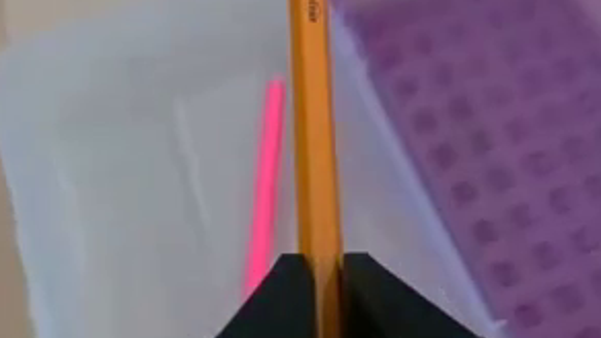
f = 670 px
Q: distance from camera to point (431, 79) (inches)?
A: That's 11.0 inches.
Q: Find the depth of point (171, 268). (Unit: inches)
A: 9.7 inches from the camera.
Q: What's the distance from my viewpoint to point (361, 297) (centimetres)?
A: 8.9 centimetres.
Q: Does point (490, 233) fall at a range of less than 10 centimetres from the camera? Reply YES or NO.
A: NO
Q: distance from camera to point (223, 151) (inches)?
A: I'd say 10.4 inches.
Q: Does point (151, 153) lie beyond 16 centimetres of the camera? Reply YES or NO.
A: YES
